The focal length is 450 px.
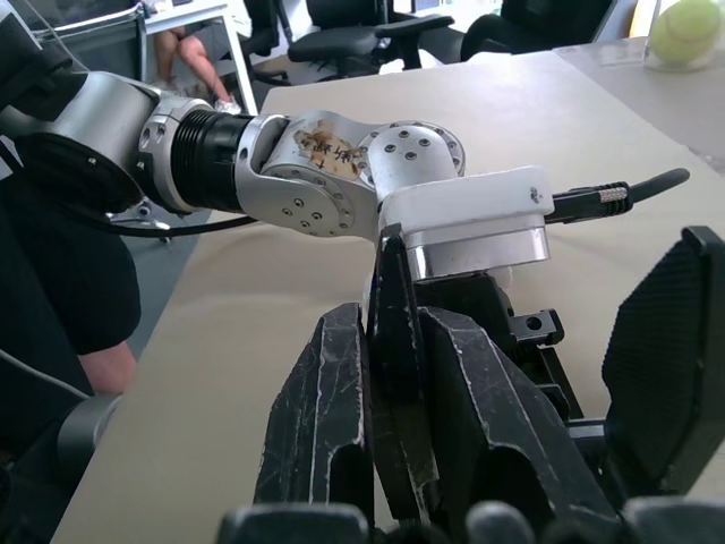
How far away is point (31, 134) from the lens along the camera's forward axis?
8.99 inches

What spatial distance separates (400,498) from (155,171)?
0.718 ft

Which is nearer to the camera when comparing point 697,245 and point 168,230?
point 697,245

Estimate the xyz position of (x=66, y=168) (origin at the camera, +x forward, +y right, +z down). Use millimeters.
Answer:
(240, -162, -56)

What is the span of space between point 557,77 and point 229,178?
417mm

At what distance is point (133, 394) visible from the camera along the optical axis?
224mm

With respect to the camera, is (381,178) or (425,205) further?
(381,178)

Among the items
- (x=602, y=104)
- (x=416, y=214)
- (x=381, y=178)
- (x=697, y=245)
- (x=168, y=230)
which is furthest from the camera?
(x=602, y=104)

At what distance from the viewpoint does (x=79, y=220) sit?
270 mm

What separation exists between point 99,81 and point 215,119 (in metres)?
0.070

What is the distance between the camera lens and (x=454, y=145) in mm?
215

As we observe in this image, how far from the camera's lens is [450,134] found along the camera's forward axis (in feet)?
0.711

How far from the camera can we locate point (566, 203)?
13.3 cm

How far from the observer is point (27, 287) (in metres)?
0.521

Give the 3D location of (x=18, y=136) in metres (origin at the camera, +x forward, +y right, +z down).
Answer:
(0.232, -0.183, -0.071)

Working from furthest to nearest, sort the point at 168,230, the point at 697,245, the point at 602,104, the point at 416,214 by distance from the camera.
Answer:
the point at 602,104, the point at 168,230, the point at 416,214, the point at 697,245

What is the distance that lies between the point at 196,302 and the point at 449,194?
0.206 meters

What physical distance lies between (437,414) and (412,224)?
53 millimetres

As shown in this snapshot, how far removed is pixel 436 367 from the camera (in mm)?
80

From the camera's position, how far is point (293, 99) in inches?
21.81

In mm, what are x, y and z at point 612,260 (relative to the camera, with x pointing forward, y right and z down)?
(250, 141, -6)

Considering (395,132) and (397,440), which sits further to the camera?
(395,132)

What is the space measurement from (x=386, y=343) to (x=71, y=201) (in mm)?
258
